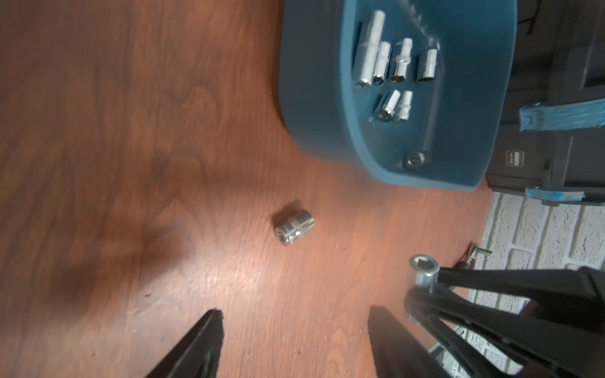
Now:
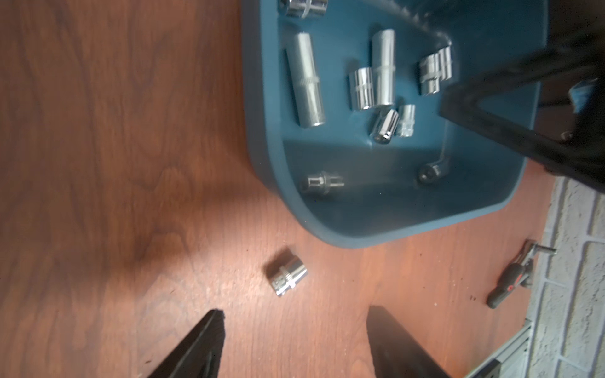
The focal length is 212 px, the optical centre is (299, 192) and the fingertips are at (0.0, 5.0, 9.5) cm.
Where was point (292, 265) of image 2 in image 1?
[300, 217]
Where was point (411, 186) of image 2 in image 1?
[399, 168]
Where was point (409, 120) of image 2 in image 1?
[407, 105]
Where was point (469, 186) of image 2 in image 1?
[446, 173]
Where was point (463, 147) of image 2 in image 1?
[442, 141]
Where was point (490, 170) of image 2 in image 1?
[463, 162]
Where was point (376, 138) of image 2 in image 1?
[379, 115]
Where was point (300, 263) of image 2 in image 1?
[309, 216]
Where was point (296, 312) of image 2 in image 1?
[294, 269]
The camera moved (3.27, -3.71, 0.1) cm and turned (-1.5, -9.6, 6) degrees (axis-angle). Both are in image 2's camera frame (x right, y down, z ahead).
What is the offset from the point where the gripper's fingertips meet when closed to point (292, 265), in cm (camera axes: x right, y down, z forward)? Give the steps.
In image 1: (300, 217)
Lens distortion: small
With the camera's turn undone = (300, 217) rotated by (1.5, 9.6, -6) degrees = (338, 210)
Disparity in y = 210 − 265 = -55 px
Pixels from centre = 210 − 192 = 18 px
Depth = (focal length × move down − pixels from centre × move ahead) ÷ disparity = (212 × (-3.71) − 18 × 0.1) ÷ (-55) = (-786.52 − 1.8) ÷ (-55) = -788.32 ÷ (-55) = 14.3 cm
Right of the camera ≈ -0.5 cm
Down from the camera ≈ 4.6 cm
Offset = (right, down, depth) − fingertips = (-0.5, 4.6, 14.3) − (0.0, 5.0, 9.5) = (-0.5, -0.4, 4.8) cm
Between the fingers? no
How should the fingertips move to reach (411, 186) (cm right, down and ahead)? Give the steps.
In image 1: (399, 168)
Lens distortion: small
With the camera's turn undone = (399, 168) rotated by (1.5, 9.6, -6) degrees = (443, 146)
Disparity in y = 146 − 186 = -40 px
Pixels from centre = 146 − 192 = -46 px
Depth = (focal length × move down − pixels from centre × move ahead) ÷ disparity = (212 × (-3.71) − (-46) × 0.1) ÷ (-40) = (-786.52 − (-4.6)) ÷ (-40) = -781.92 ÷ (-40) = 19.5 cm
Right of the camera = (x − centre x) × depth ÷ focal length = (411 − 299) × 19.5 ÷ 212 = 10.3 cm
Down from the camera = (y − centre y) × depth ÷ focal length = (186 − 192) × 19.5 ÷ 212 = -0.6 cm
Offset = (right, down, depth) − fingertips = (10.3, -0.6, 19.5) − (0.0, 5.0, 9.5) = (10.3, -5.6, 10.0) cm
Between the fingers? no
